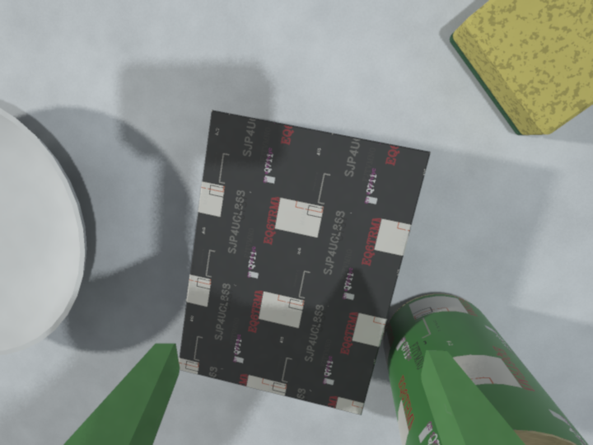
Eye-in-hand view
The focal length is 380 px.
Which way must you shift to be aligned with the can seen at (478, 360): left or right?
Right!
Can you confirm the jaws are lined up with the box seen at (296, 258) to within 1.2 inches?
Yep.
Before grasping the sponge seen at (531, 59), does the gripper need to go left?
Nope.
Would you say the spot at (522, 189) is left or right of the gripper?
The spot at (522, 189)? right.
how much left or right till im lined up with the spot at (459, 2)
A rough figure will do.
Close to 3 inches to the right.
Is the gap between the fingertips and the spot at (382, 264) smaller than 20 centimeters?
Yep.
